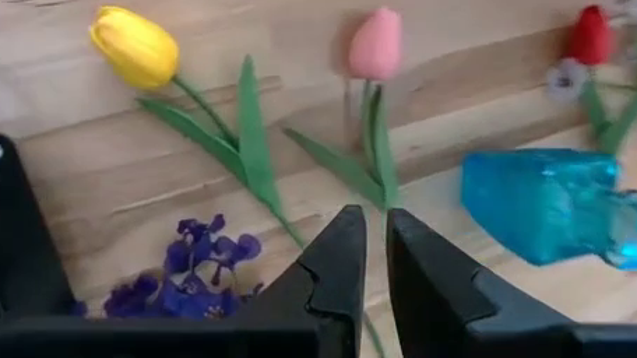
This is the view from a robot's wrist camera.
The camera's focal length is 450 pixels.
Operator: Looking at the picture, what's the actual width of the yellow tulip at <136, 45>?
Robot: 3.1 centimeters wide.
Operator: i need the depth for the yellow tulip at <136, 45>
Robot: Looks like 22.8 centimeters.
